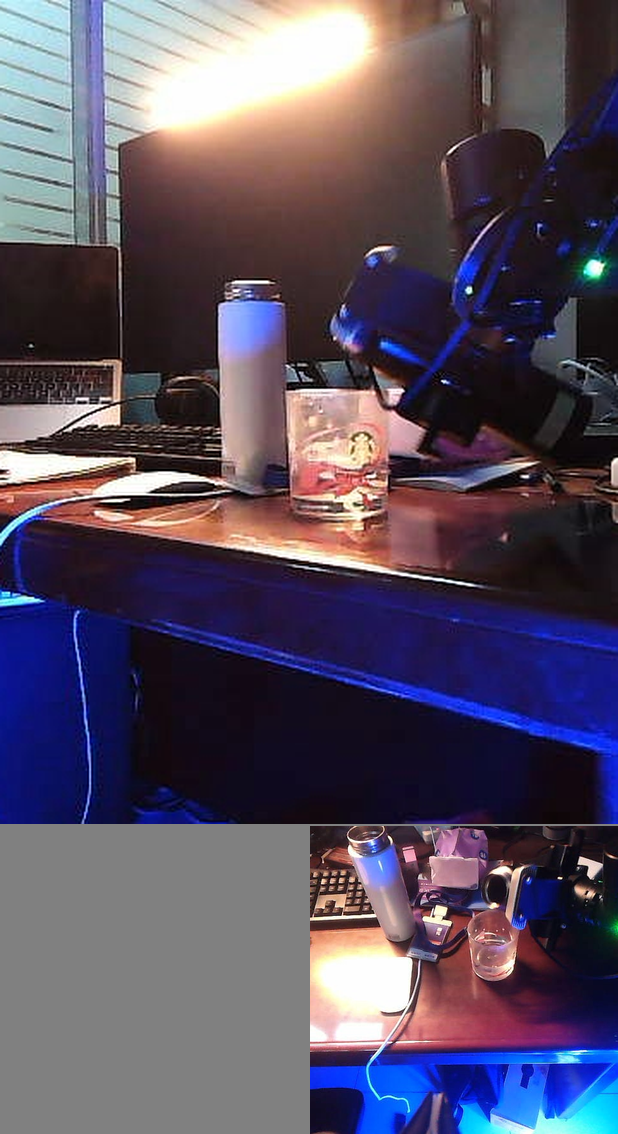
the tilted black thermos located at x=497, y=887 depth from viewpoint:
40 cm
foreground pick, the point at x=427, y=846 vs the mouse located at x=396, y=984:
The mouse located at x=396, y=984
lens-to-table located at x=466, y=1019 distance:
46 cm
the point at x=411, y=917 z-depth:
55 cm
distance from the mouse located at x=396, y=984 to the table located at x=466, y=1019:
13 cm
further back: the point at x=485, y=949 or the point at x=479, y=1110:
The point at x=479, y=1110
